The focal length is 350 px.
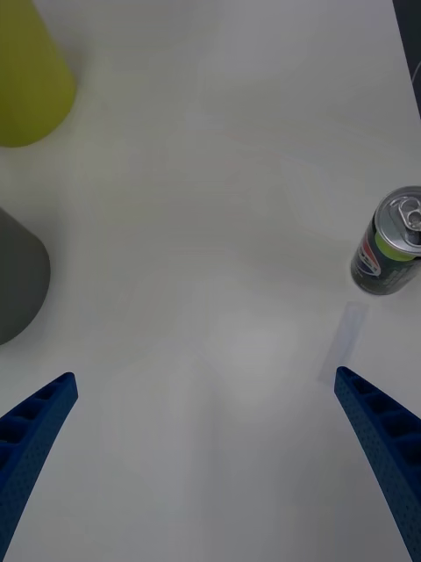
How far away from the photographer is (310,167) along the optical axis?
0.372m

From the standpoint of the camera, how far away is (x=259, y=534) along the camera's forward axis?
28.3 cm

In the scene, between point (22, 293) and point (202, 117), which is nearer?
point (22, 293)

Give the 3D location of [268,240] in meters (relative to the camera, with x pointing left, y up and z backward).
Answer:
(-0.062, 0.044, -0.358)

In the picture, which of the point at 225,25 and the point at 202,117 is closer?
the point at 202,117

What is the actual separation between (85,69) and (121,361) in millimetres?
424

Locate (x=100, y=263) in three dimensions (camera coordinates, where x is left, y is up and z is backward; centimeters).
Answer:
(12.4, 2.2, -39.1)

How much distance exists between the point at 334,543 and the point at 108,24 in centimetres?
69.2

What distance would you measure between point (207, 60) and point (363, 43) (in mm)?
192

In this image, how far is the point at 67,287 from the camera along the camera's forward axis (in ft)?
1.283

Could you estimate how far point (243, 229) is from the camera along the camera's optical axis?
0.368 m

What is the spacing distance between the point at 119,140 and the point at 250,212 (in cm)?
20.5

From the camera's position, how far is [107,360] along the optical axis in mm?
355

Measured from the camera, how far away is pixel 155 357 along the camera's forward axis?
345 millimetres

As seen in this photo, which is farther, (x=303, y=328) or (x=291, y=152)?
(x=291, y=152)

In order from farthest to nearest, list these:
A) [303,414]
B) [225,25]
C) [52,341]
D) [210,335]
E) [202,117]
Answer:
[225,25] > [202,117] > [52,341] > [210,335] > [303,414]

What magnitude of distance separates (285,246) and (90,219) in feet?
0.760

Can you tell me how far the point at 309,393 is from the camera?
306 millimetres

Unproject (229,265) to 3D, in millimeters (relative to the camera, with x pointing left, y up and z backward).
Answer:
(-21, 18, -359)

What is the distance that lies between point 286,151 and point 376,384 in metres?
0.258

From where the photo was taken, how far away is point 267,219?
0.365m

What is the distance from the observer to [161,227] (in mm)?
389

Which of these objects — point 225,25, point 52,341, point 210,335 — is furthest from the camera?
point 225,25
